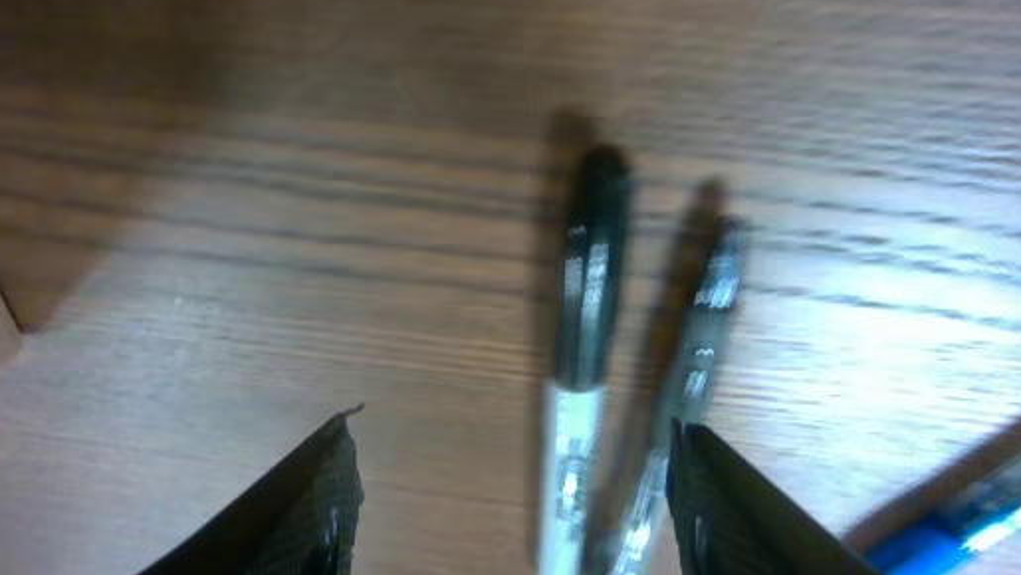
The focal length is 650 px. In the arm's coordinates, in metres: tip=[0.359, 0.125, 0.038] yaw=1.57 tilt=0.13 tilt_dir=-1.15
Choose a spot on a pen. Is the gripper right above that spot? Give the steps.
Pen: at (595, 230)
Spot straight below the gripper: (545, 280)
Gap right in the image ≈ 0.010 m
Gap up in the image ≈ 0.017 m
Image right, in the arm's axes = (cos(yaw), sin(yaw)) = (cos(1.57), sin(1.57)) = (0.001, 1.000)
Image up, in the arm's axes = (-sin(yaw), cos(yaw)) = (-1.000, 0.001)
Move = gap right · image right + gap up · image up = 0.010 · (0.001, 1.000) + 0.017 · (-1.000, 0.001) = (-0.017, 0.010) m
Goal = tip + move = (0.359, 0.125) + (-0.017, 0.010) = (0.342, 0.135) m
Length of the move = √((-0.017)² + 0.010²) = 0.01972 m
Lined up (within 0.02 m)? 0.01972 < 0.02, so yes
